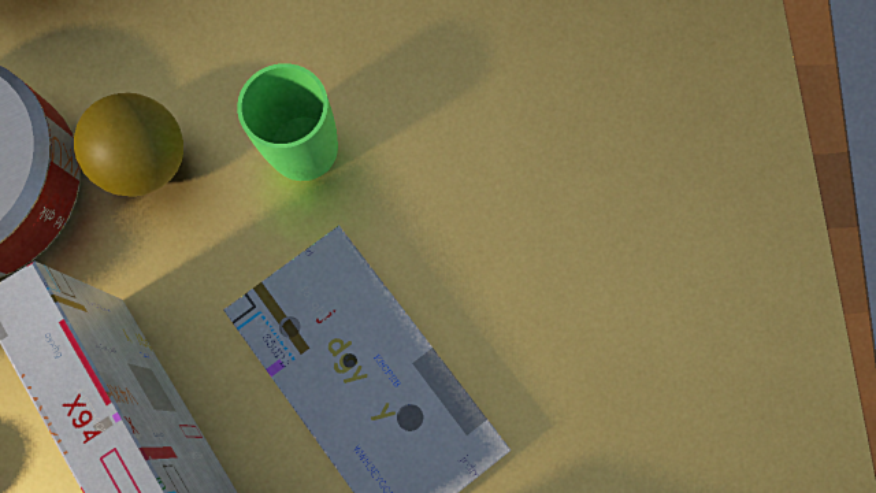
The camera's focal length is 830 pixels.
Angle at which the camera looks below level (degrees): 77
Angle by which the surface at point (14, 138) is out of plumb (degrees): 90
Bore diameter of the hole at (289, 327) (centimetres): 0.8
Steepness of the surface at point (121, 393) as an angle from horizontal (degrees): 90
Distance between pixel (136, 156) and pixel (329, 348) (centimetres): 10.0
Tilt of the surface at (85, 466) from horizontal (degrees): 0
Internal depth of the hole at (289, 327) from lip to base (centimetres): 0.5
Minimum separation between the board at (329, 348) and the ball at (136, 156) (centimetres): 5.4
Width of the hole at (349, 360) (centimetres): 0.5
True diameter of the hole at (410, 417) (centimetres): 1.0
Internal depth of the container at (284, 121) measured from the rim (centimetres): 4.3
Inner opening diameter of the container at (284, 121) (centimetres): 2.9
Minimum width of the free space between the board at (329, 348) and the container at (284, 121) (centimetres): 2.4
